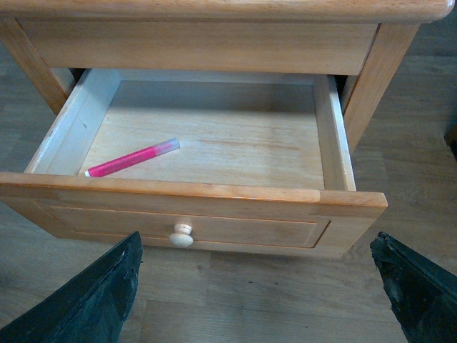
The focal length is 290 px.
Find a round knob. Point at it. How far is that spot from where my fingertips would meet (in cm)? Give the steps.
Where the fingertips would meet: pixel (251, 238), depth: about 10.0 cm
Round knob: pixel (181, 239), depth: about 28.6 cm
Ahead = object depth - fingertip depth = 28.6 - 10.0 = 18.6 cm
Right of the fingertips: about -5.6 cm
Down from the fingertips: about 4.3 cm
Distance = sqrt(ahead^2 + right^2 + down^2) = sqrt(18.6^2 + (-5.6)^2 + 4.3^2) = 19.9 cm
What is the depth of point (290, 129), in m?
0.421
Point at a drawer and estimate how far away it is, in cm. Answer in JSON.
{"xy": [259, 178], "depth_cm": 37.9}
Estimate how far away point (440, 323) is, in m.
0.072
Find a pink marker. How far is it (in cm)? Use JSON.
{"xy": [103, 169], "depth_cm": 38.1}
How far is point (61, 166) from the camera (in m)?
0.353
